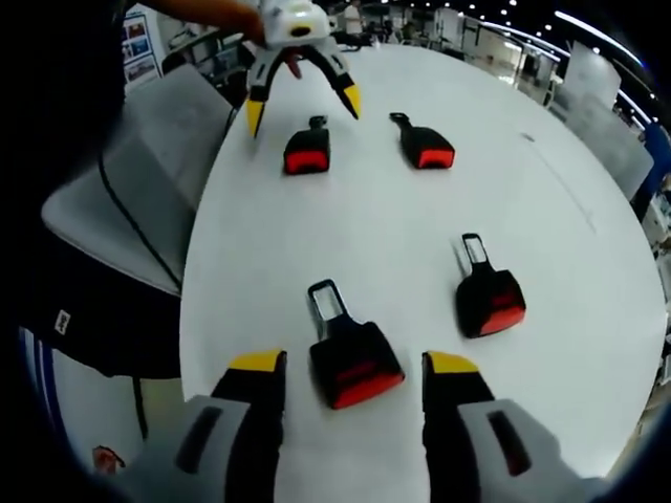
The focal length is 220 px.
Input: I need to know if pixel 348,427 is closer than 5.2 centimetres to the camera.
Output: No.
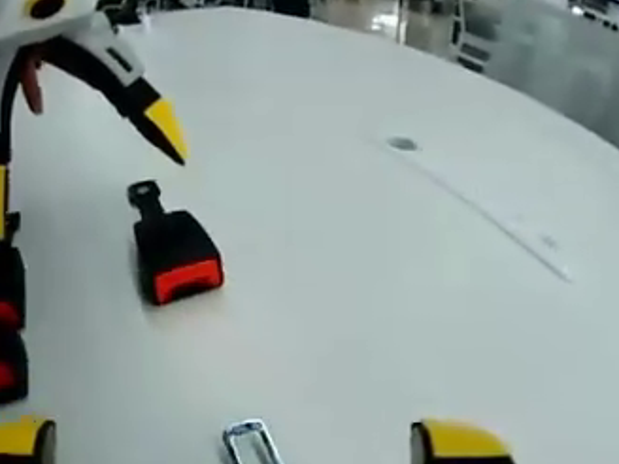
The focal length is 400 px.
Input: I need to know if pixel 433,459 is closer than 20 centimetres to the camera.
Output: Yes.
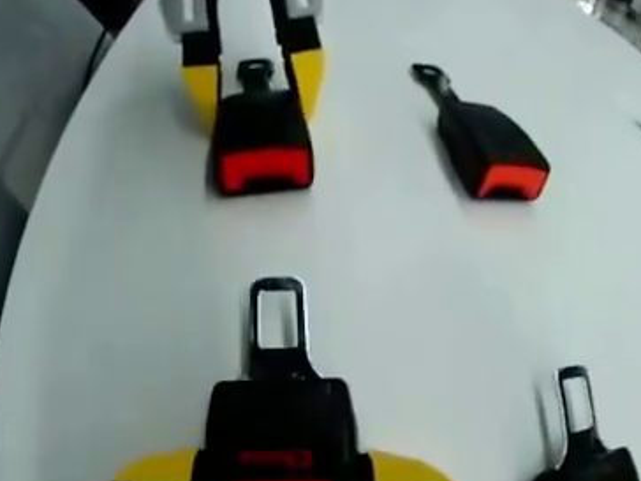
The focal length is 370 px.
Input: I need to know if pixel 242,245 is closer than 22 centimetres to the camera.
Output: Yes.
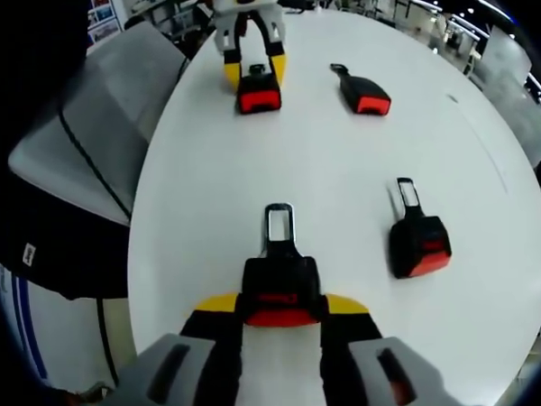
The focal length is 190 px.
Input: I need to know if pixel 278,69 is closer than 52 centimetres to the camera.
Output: Yes.
